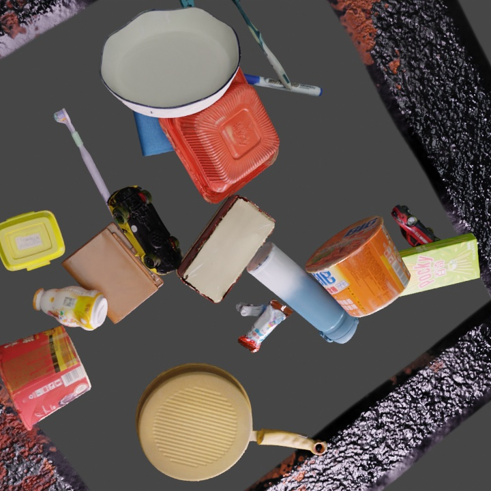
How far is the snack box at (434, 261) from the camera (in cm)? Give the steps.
Opposite edges: (404, 263), (478, 245)
True span across the line of sight ≈ 13.3 cm
Apparent span = √((478 − 404)² + (263 − 245)²) = 76 px
Focal length ≈ 630 px
Depth = focal length × true span / apparent span = 630 × 13.3 / 76 = 110.2 cm
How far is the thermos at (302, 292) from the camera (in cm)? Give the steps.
Opposite edges: (255, 253), (352, 337)
True span across the line of sight ≈ 21.8 cm
Apparent span = √((352 − 255)² + (337 − 253)²) = 128 px
Depth = focal length × true span / apparent span = 630 × 21.8 / 128 = 107.3 cm
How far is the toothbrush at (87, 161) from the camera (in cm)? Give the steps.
Opposite edges: (58, 111), (108, 199)
True span across the line of sight ≈ 15.8 cm
Apparent span = √((108 − 58)² + (199 − 111)²) = 101 px
Depth = focal length × true span / apparent span = 630 × 15.8 / 101 = 98.6 cm
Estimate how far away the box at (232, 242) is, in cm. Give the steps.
Opposite edges: (256, 205), (194, 290)
True span across the line of sight ≈ 17.2 cm
Apparent span = √((256 − 194)² + (290 − 205)²) = 105 px
Depth = focal length × true span / apparent span = 630 × 17.2 / 105 = 103.2 cm
